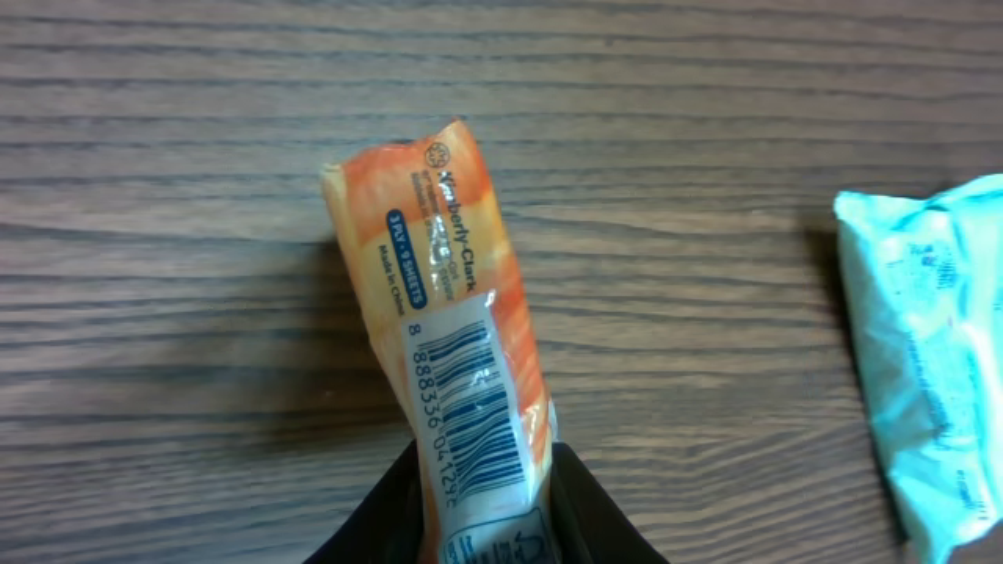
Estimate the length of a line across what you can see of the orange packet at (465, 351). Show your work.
Physical size: about 2.4 cm
Endpoints: (386, 372), (533, 334)
Size in pixels = sqrt((533 - 386)^2 + (372 - 334)^2) = 152 px
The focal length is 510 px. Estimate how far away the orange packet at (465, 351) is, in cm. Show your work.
Depth = focal length * physical size / size in pixels = 510 * 2.4 / 152 = 8.1 cm
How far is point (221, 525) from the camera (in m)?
0.117
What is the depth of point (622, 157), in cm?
15.4
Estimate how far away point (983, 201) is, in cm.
16.0
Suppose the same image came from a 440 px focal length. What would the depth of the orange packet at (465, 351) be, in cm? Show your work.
Depth = focal length * physical size / size in pixels = 440 * 2.4 / 152 = 6.9 cm
